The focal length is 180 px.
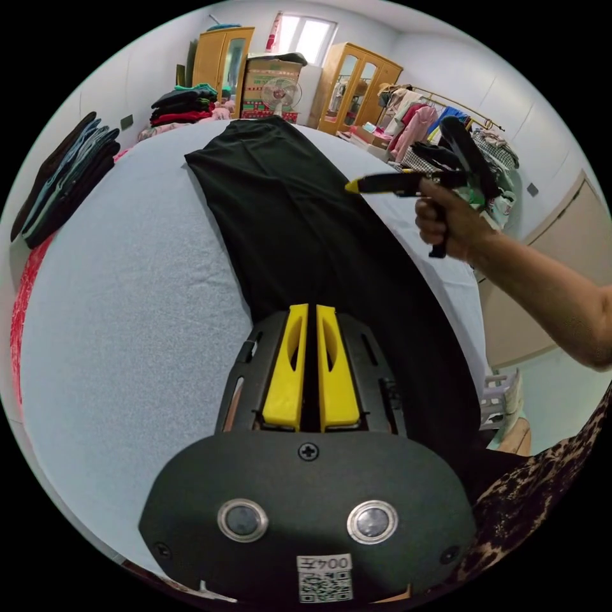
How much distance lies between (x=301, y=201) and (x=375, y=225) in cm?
11.3

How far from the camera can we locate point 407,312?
0.658ft

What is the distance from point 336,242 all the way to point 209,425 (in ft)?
0.763

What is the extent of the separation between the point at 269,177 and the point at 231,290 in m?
0.200

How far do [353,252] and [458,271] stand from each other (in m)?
0.264

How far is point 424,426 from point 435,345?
3.98 inches

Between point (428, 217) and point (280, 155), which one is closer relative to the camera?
point (428, 217)

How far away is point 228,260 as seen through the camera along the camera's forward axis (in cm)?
17.8

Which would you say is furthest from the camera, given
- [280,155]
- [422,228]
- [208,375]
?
[280,155]

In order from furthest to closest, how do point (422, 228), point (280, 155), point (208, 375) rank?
point (280, 155) > point (422, 228) > point (208, 375)

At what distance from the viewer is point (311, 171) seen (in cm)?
27.1

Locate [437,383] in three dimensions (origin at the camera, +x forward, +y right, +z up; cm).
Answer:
(17.5, 15.4, -8.6)

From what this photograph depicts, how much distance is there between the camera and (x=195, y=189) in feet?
0.710

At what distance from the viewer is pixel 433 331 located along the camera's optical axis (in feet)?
0.661

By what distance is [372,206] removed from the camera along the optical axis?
0.997 feet

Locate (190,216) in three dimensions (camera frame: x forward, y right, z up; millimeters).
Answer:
(191, -162, 130)

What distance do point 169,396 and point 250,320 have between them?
0.101 m

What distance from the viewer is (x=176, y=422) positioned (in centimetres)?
10.8

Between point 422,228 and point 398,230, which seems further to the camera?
point 398,230

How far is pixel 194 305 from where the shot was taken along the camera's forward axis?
151mm

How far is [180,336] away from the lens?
137mm

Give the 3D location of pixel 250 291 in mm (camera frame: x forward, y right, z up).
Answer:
(164, -56, 20)
